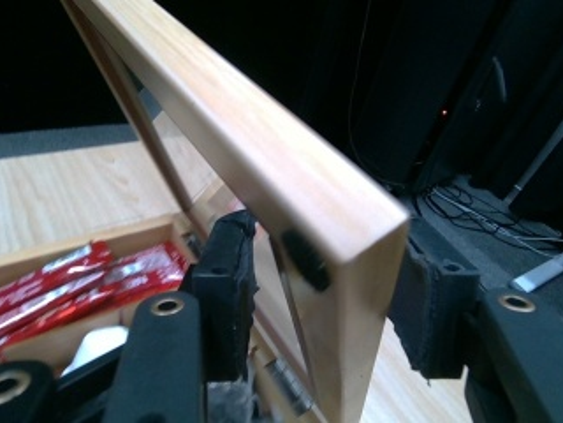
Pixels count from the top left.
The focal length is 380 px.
**Question:** How far does the camera sit from pixel (451, 103)? Answer in a sentence.
**Answer:** In camera coordinates, pixel (451, 103) has a depth of 1.475m.

**Question:** How long would a straight line from pixel (159, 205) to pixel (451, 103) be? Answer in a sentence.
**Answer:** The 3D distance between pixel (159, 205) and pixel (451, 103) comes to 1.361m.

**Question:** I need to know if pixel (219, 311) is closer than 0.2m to the camera.
**Answer:** Yes.

**Question:** What's the camera depth reading for pixel (2, 212)? Answer in a sentence.
**Answer:** Pixel (2, 212) sits 0.396m from the camera.

